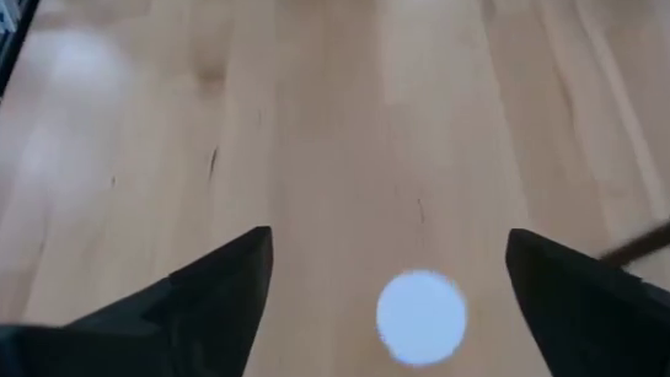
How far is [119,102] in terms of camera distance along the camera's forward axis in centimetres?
38.1

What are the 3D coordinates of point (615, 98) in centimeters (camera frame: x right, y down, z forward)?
(22.0, -7.0, 30.1)

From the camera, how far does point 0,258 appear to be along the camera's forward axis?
0.33m

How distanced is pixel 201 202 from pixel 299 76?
0.14 m

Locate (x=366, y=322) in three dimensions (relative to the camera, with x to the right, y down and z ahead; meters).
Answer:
(0.022, 0.089, 0.265)

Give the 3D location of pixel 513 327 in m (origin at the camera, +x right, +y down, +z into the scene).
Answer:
(0.114, 0.088, 0.249)

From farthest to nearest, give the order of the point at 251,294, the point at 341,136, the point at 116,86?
the point at 116,86 > the point at 341,136 > the point at 251,294

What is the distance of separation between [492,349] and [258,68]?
0.979 ft

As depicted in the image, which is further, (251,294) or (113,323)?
(251,294)

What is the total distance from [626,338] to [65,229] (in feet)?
1.25

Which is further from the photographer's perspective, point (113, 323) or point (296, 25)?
point (296, 25)

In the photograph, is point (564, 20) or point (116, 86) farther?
point (116, 86)

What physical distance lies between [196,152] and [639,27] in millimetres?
392

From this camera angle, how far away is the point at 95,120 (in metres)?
0.38

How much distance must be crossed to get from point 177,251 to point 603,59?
374 mm

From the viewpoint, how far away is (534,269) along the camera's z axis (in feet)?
0.30

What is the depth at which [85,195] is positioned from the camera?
34.3 centimetres

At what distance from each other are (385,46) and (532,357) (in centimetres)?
27.3

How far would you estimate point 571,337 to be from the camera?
7.8cm

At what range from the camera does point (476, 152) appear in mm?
302

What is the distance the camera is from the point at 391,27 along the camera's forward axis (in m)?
0.37

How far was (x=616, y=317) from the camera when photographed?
6.7 centimetres

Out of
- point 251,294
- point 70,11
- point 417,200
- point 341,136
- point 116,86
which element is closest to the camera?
point 251,294
